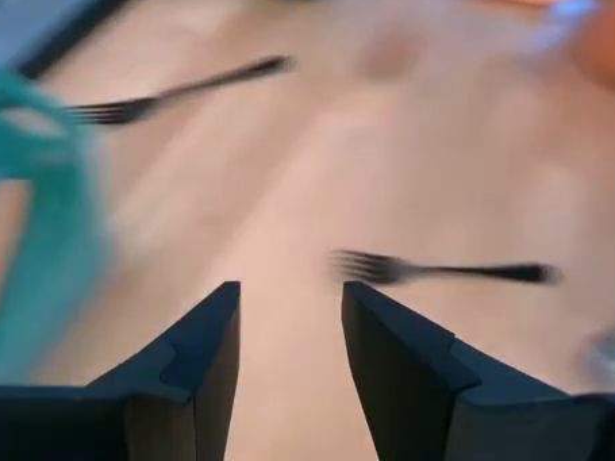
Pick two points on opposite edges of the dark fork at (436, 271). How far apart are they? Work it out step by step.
Real span ≈ 17.2 cm
Edges: (338, 265), (557, 280)
Span in pixels = sqrt((557 - 338)^2 + (280 - 265)^2) = 220 px
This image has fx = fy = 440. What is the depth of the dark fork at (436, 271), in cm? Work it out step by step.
Depth = focal length * real span / span in pixels = 440 * 17.2 / 220 = 34.4 cm
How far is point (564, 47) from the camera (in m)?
0.454
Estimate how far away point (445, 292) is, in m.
0.329
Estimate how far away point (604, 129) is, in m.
0.408
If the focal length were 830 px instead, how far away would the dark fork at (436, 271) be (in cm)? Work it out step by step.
Depth = focal length * real span / span in pixels = 830 * 17.2 / 220 = 64.9 cm
